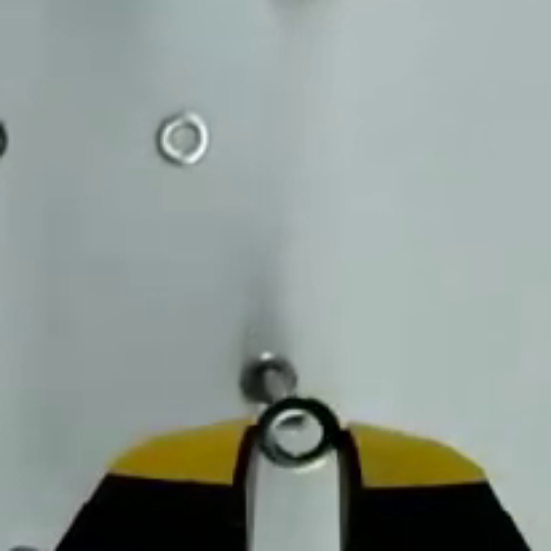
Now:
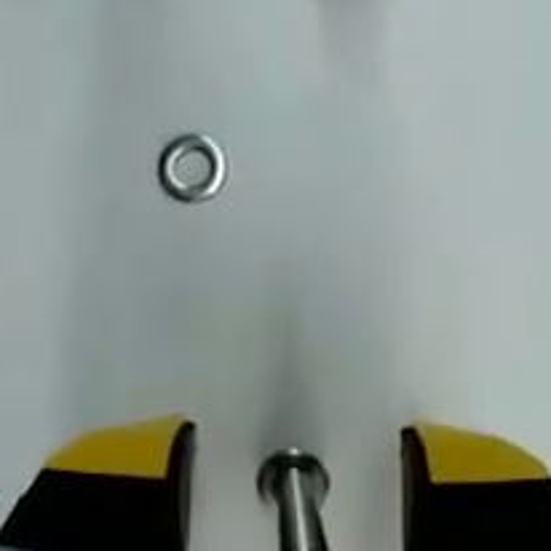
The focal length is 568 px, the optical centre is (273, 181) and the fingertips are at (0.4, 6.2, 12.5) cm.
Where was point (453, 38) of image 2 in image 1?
[385, 39]
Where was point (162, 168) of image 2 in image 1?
[159, 138]
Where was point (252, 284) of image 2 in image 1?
[232, 243]
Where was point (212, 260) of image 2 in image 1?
[199, 221]
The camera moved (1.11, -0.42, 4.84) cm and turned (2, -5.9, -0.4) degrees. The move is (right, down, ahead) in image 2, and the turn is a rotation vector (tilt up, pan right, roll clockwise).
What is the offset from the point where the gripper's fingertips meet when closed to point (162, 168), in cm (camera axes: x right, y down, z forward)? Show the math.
Same point in image 1: (159, 138)
Lens distortion: small
With the camera's turn undone = (159, 138) rotated by (-2, 5.9, 0.4) degrees = (219, 158)
Disparity in x = 219 - 162 = 57 px
Pixels from centre = 219 - 273 = -54 px
Depth = (focal length * move right - pixels from centre * move ahead) / disparity = (568 * 1.11 - (-54) * 4.84) / 57 = (630.48 - (-261.36)) / 57 = 891.84 / 57 = 15.6 cm
Right of the camera = (x - centre x) * depth / focal length = (162 - 273) * 15.6 / 568 = -3.0 cm
Down from the camera = (y - centre y) * depth / focal length = (168 - 181) * 15.6 / 568 = -0.4 cm
Offset = (right, down, depth) - fingertips = (-3.0, -0.4, 15.6) - (0.4, 6.2, 12.5) = (-3.4, -6.6, 3.1) cm
Between the fingers? no
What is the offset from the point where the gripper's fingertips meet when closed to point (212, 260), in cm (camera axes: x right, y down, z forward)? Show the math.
Same point in image 1: (199, 221)
Lens distortion: small
With the camera's turn undone = (199, 221) rotated by (-2, 5.9, 0.4) degrees = (257, 240)
Disparity in x = 257 - 212 = 45 px
Pixels from centre = 257 - 273 = -16 px
Depth = (focal length * move right - pixels from centre * move ahead) / disparity = (568 * 1.11 - (-16) * 4.84) / 45 = (630.48 - (-77.44)) / 45 = 707.92 / 45 = 15.7 cm
Right of the camera = (x - centre x) * depth / focal length = (212 - 273) * 15.7 / 568 = -1.7 cm
Down from the camera = (y - centre y) * depth / focal length = (260 - 181) * 15.7 / 568 = 2.2 cm
Offset = (right, down, depth) - fingertips = (-1.7, 2.2, 15.7) - (0.4, 6.2, 12.5) = (-2.1, -4.0, 3.2) cm
Between the fingers? no
